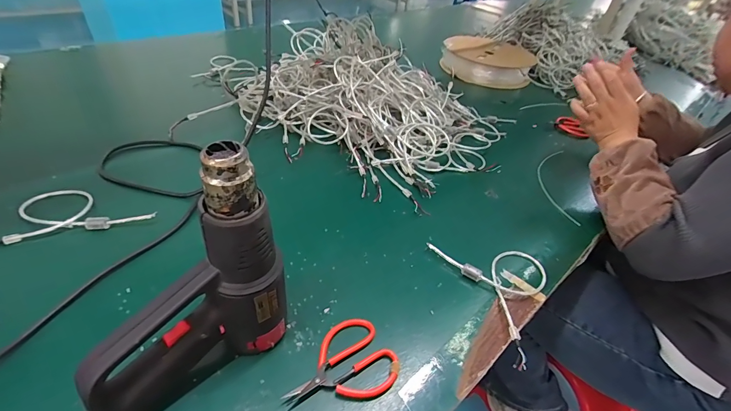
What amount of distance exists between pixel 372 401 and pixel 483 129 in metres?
0.63

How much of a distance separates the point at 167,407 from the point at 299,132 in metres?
0.49

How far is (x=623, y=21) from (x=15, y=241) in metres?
1.95

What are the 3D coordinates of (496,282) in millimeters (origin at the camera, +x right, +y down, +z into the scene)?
(175, 103, 466)

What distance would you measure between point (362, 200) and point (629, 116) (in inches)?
17.82

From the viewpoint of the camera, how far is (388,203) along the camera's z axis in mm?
576

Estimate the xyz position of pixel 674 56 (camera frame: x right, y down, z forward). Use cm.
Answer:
(127.2, -61.2, 144.0)

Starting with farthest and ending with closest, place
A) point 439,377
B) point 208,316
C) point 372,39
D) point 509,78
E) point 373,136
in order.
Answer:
point 509,78, point 372,39, point 373,136, point 439,377, point 208,316

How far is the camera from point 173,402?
328mm

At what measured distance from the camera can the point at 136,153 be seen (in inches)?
23.96

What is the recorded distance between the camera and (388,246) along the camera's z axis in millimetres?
506

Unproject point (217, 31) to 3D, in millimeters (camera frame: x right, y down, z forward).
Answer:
(-753, -889, 1785)

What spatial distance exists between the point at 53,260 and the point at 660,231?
79.0cm

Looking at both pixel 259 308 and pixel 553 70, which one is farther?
pixel 553 70

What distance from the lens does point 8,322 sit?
369 millimetres

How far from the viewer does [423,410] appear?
1.130ft

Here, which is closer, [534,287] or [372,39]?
[534,287]

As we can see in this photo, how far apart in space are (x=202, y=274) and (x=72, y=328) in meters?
0.20

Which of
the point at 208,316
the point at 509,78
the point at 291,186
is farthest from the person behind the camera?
the point at 509,78

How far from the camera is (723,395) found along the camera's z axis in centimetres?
53.1

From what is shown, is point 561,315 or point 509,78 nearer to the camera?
point 561,315

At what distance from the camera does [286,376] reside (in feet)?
1.17

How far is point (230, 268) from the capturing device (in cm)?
29.4
